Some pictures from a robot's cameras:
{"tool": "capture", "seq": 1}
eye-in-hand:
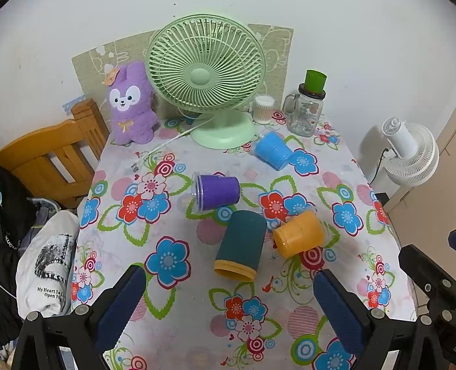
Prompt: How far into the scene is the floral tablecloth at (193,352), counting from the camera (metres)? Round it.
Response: 0.23

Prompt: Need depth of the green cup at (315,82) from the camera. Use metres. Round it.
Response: 0.42

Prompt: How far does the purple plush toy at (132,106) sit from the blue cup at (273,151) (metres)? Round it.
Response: 0.36

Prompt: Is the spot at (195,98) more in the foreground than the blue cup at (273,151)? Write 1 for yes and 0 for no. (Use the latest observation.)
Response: 1

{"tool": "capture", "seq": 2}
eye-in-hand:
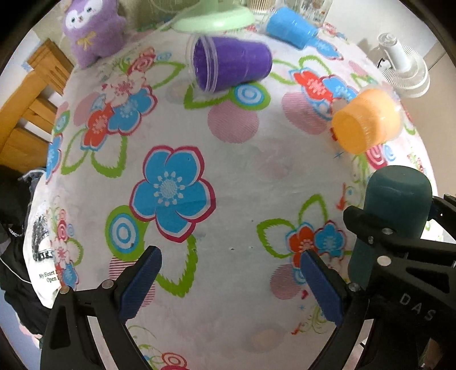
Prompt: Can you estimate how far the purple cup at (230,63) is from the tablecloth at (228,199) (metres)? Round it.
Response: 0.13

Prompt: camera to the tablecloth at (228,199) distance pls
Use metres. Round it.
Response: 0.16

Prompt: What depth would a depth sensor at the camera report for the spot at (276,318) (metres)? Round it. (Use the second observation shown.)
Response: 0.14

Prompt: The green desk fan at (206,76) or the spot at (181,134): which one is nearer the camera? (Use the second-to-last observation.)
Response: green desk fan at (206,76)

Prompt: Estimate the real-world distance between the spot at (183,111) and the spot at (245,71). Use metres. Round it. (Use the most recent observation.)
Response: 0.08

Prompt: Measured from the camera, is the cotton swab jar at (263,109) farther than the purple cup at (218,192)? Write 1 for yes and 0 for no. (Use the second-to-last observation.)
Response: 1

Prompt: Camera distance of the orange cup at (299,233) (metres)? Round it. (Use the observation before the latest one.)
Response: 0.30

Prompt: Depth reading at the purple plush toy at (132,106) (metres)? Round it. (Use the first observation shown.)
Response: 0.44

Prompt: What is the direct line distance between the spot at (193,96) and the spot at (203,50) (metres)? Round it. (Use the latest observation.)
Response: 0.06

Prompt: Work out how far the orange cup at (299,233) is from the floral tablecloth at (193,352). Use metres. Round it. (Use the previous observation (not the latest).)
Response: 0.26

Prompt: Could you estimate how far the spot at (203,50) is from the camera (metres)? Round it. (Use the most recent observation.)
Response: 0.13

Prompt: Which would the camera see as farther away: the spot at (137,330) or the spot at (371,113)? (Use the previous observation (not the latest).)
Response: spot at (371,113)

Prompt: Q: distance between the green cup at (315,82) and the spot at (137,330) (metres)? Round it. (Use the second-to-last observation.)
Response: 0.64

